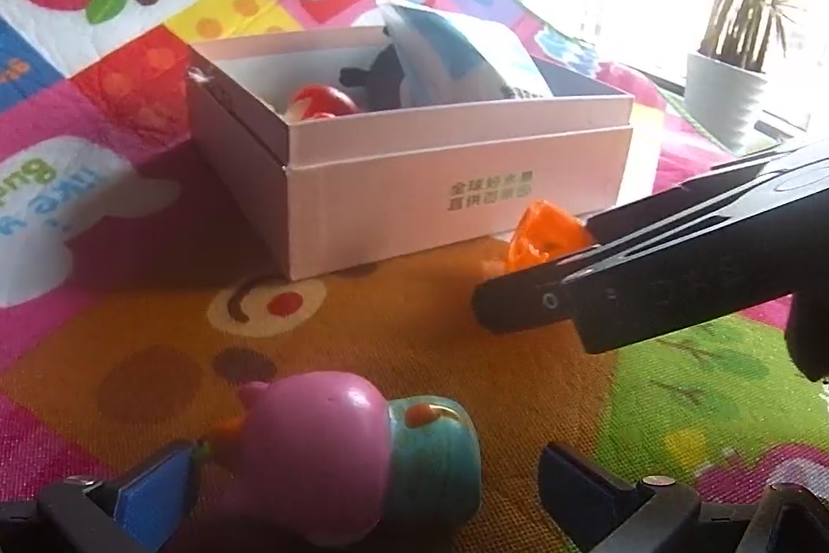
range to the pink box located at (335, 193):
235 mm
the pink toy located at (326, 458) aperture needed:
40 mm
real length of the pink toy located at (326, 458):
59 mm
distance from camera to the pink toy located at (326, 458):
127 mm
